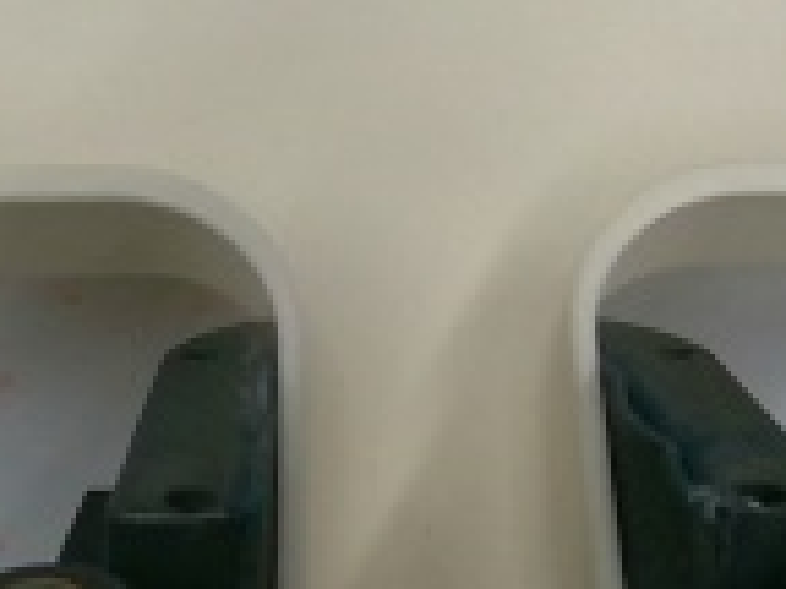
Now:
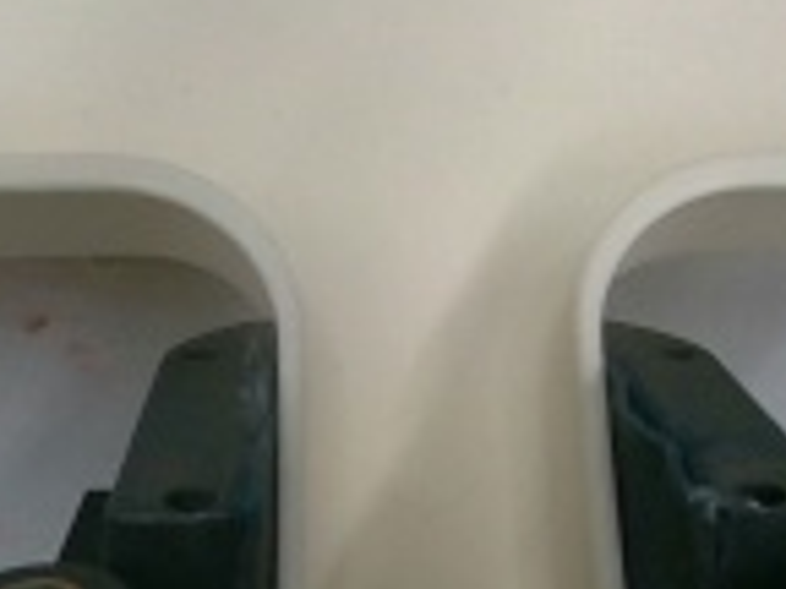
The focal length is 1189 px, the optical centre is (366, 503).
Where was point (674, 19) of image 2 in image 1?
out of view
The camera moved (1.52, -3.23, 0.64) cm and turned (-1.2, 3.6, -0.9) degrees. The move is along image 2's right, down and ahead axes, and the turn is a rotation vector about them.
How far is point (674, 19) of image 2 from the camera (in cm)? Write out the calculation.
Match in image 1: out of view, so can't triangulate
Depth: about 12.1 cm
